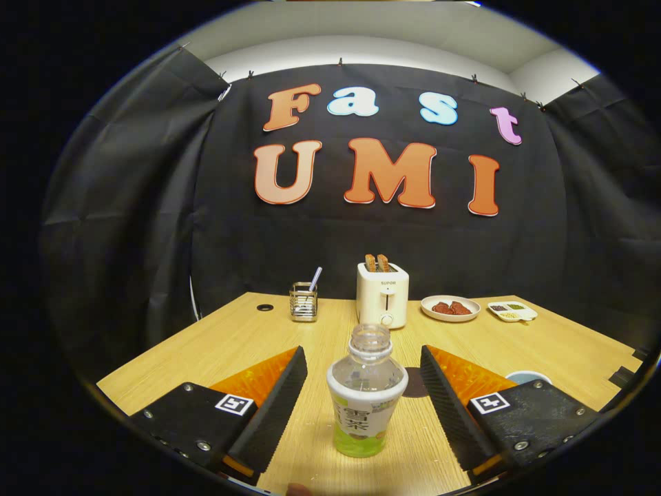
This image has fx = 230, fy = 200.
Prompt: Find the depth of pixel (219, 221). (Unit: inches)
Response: Close to 36.1 in.

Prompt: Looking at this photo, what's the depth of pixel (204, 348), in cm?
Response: Close to 39.0 cm.

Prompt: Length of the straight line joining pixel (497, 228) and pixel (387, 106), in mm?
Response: ~813 mm

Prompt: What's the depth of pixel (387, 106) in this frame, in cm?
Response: Pixel (387, 106) sits about 81.6 cm away.

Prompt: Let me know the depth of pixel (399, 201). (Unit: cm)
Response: About 82.8 cm.

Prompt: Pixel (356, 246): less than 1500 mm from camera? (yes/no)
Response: Yes.

